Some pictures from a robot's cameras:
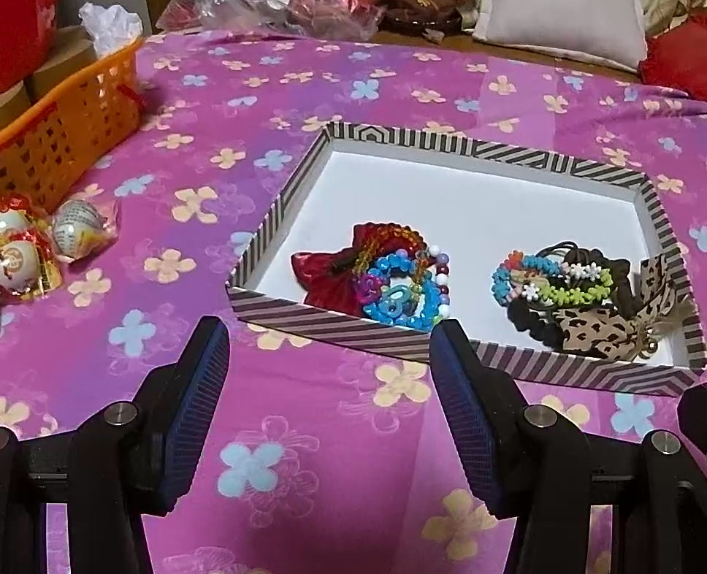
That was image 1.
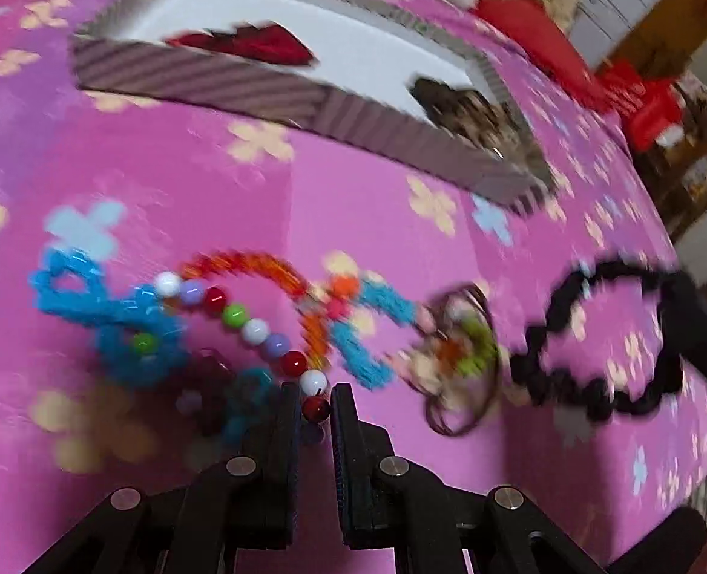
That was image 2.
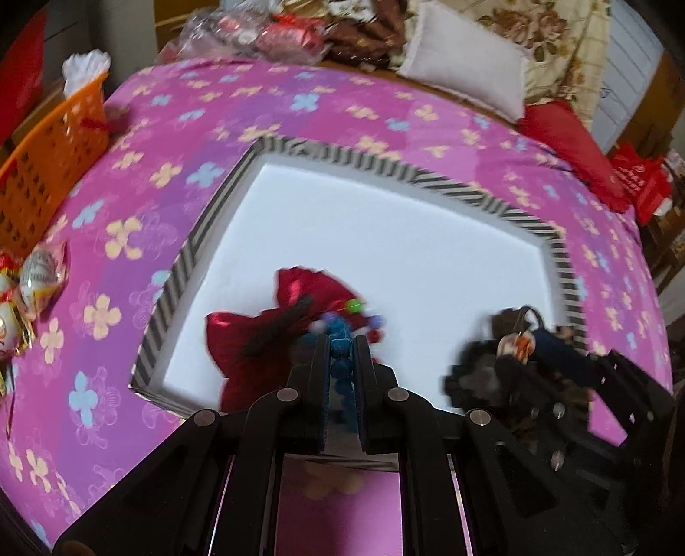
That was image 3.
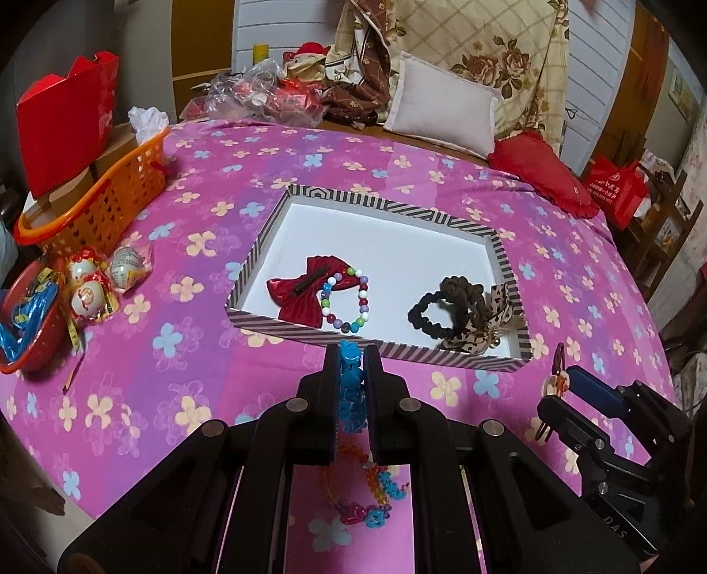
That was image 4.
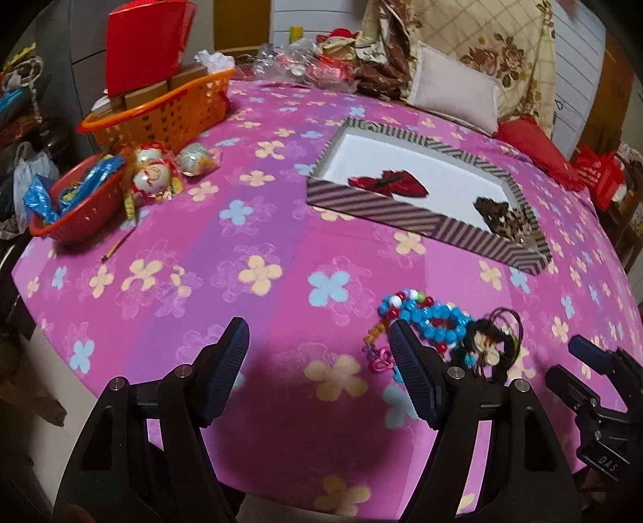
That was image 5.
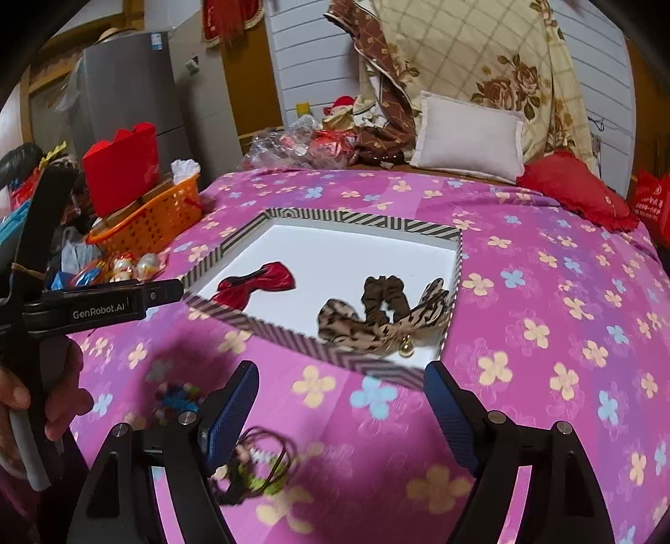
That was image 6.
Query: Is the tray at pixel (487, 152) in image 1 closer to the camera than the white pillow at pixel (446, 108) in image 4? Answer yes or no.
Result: Yes
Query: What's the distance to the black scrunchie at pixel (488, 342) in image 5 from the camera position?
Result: 169 millimetres
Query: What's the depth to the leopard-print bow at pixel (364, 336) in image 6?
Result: 218 millimetres
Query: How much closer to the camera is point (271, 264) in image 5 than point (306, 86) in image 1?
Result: 352 millimetres
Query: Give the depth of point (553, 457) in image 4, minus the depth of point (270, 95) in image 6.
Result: -797 millimetres
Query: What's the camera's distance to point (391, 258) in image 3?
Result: 209 millimetres
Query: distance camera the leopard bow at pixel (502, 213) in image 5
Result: 275 millimetres
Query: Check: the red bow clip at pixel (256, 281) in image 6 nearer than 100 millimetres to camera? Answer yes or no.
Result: No
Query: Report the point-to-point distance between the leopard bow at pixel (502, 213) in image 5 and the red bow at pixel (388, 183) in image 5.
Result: 176 millimetres
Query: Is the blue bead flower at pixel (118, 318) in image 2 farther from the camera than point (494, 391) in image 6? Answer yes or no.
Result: No
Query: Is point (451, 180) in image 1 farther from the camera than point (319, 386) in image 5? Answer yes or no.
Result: Yes
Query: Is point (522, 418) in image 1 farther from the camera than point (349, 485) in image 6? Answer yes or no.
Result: No
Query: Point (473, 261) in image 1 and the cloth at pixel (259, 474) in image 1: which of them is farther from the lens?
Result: Point (473, 261) in image 1
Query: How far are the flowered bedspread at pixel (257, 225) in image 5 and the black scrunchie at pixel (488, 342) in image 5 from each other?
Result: 251 millimetres
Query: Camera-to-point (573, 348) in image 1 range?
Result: 260 millimetres
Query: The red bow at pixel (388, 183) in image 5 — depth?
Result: 287 millimetres
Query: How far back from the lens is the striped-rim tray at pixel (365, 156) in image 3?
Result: 218 millimetres
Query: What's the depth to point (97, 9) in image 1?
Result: 424 millimetres
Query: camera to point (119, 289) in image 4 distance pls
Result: 250 millimetres
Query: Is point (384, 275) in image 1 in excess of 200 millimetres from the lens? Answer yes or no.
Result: Yes
